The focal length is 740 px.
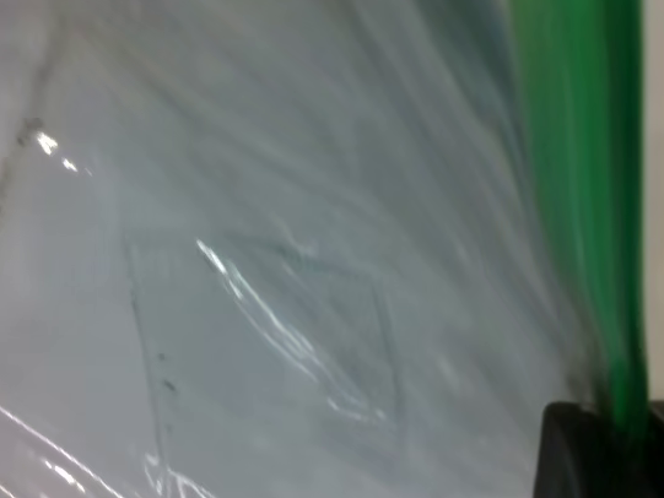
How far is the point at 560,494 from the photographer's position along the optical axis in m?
0.108

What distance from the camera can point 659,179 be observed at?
0.250 meters

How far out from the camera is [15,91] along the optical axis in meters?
0.245

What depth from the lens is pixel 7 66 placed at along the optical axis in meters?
0.246

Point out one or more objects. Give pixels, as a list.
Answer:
- green zipper [579, 182]

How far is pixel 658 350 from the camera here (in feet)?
0.780

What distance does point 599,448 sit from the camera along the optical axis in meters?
0.108

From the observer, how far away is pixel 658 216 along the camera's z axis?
0.247 metres
